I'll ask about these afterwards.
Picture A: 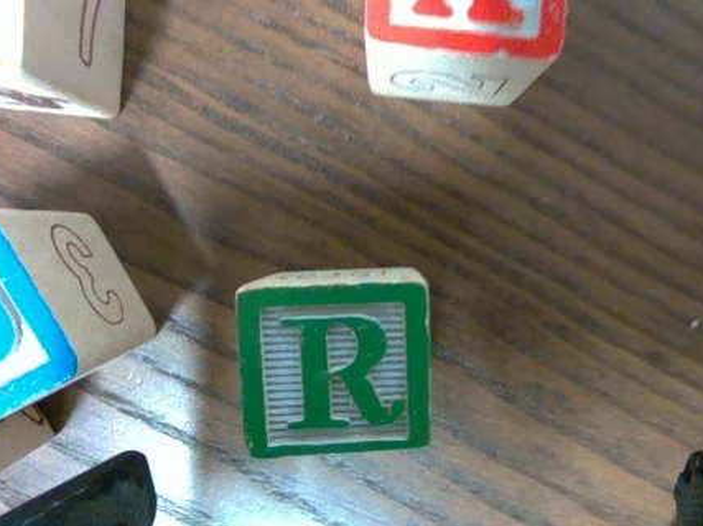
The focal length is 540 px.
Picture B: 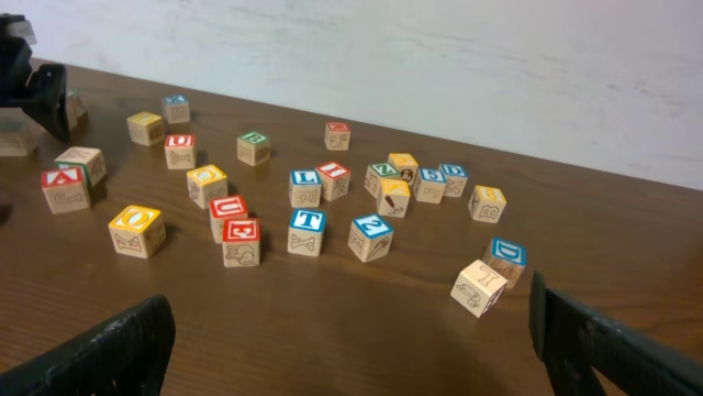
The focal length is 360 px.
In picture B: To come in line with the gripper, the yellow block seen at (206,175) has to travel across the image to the right.
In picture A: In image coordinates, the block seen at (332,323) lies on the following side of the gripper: left.
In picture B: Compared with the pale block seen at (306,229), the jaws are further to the right in the image.
